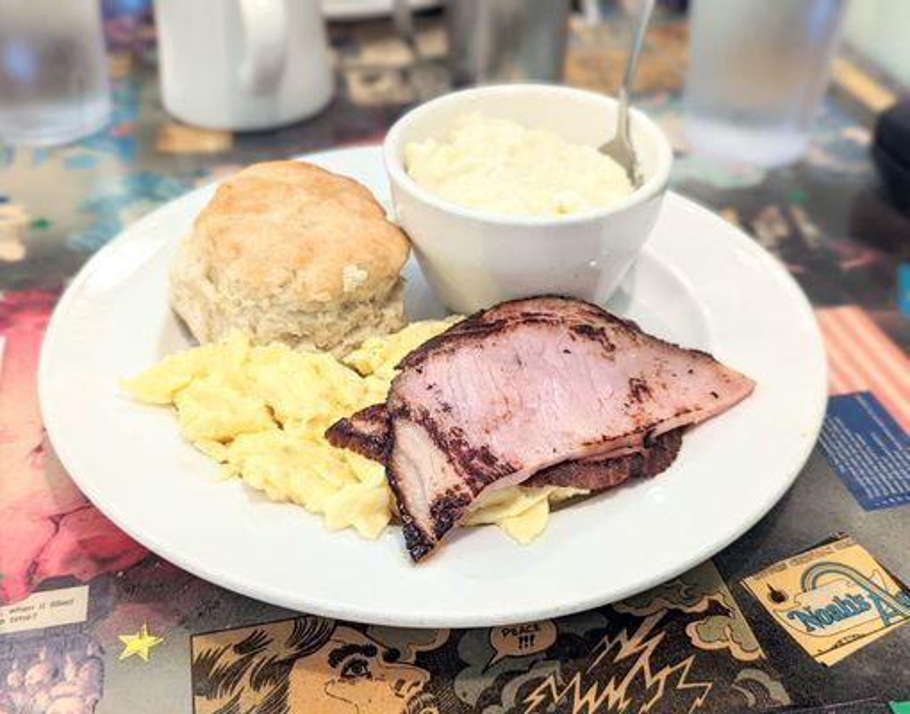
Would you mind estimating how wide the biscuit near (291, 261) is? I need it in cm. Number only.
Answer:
8.8
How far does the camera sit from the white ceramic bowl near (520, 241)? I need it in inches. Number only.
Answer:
21.1
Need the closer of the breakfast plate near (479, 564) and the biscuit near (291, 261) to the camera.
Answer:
breakfast plate
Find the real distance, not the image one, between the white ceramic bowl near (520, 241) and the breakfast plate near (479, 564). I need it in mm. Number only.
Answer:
132
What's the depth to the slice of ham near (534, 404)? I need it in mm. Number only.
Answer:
502
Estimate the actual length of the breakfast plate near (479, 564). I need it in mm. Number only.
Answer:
264
